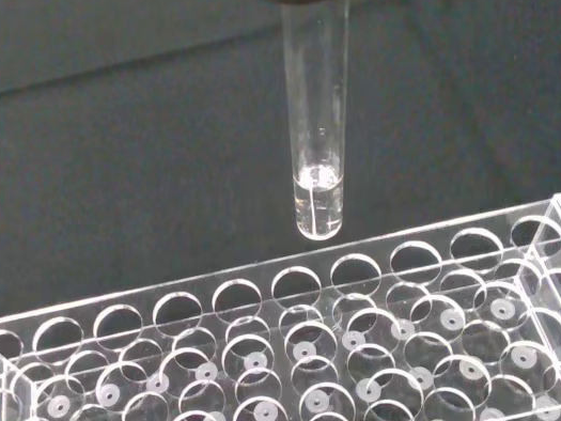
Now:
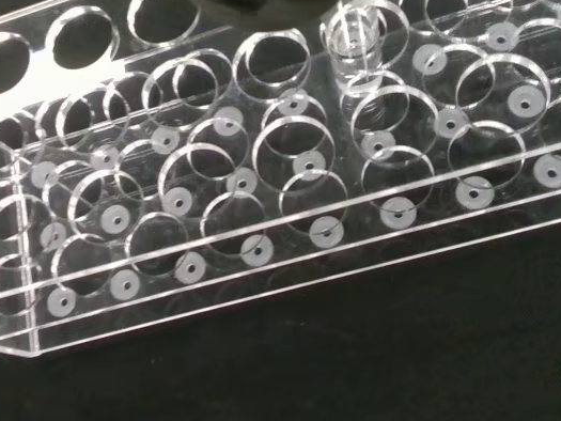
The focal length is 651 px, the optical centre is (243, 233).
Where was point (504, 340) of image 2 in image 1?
out of view
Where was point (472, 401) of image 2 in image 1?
out of view
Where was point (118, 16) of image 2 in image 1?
[144, 312]
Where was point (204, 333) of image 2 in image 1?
out of view
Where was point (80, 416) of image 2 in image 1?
out of view
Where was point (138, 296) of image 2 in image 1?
out of view
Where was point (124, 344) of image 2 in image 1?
out of view
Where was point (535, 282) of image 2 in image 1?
out of view
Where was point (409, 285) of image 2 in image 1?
out of view
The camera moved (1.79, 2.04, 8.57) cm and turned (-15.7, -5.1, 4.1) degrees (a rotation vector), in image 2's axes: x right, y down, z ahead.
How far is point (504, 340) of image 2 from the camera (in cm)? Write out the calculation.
In image 1: out of view, so can't triangulate
Depth by eye ≈ 20.1 cm
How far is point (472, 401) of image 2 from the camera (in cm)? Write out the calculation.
In image 1: out of view, so can't triangulate
Depth by eye ≈ 19.8 cm
